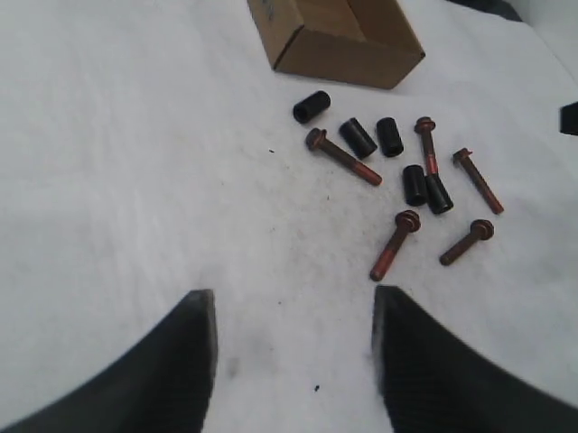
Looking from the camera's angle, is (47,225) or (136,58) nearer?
(47,225)

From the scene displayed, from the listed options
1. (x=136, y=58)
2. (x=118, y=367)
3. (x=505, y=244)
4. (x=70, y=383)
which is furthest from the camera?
(x=505, y=244)

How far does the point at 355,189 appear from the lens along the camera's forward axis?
0.360 m

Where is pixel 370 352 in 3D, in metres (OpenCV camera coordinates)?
(0.052, 0.099, 0.286)

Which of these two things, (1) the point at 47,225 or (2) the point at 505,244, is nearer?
(1) the point at 47,225

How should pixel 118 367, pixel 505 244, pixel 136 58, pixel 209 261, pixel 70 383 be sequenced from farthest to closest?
pixel 505 244 → pixel 136 58 → pixel 209 261 → pixel 70 383 → pixel 118 367

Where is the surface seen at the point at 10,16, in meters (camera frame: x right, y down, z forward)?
(-0.176, -0.114, 0.284)

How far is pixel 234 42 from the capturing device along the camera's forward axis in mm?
382

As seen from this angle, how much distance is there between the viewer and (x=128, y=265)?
0.238 m

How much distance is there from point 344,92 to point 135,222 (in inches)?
9.80

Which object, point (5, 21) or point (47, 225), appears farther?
point (5, 21)

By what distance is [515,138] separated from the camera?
553mm

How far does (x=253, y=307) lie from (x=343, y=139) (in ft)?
0.600

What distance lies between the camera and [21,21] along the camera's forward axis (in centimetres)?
28.6

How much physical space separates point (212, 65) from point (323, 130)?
102 mm

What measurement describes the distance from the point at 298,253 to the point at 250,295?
0.049m

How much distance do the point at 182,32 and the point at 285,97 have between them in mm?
96

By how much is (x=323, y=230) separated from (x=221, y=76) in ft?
0.480

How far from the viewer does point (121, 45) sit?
0.317m

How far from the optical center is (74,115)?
0.269 m

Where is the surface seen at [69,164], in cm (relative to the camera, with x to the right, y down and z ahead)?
(-12.3, -1.8, 25.1)

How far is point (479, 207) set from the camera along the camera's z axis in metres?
0.435

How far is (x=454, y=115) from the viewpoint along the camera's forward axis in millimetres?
510
